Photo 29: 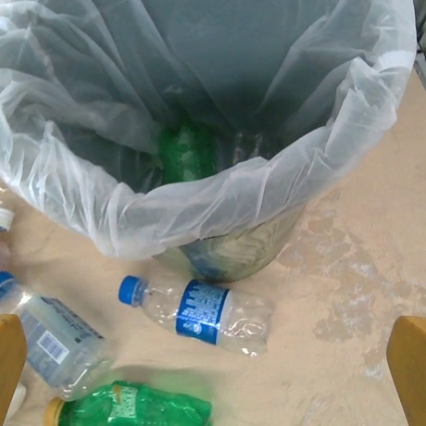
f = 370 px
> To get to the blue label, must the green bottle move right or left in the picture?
right
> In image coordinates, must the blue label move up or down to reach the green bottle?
down
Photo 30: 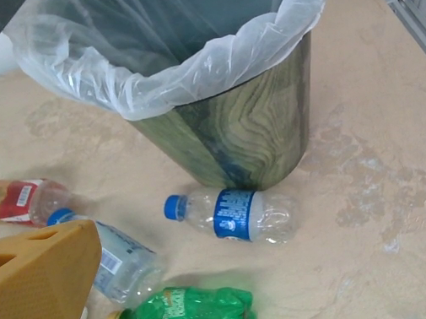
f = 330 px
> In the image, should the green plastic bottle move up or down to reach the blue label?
up
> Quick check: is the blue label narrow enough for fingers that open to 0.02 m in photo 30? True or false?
False
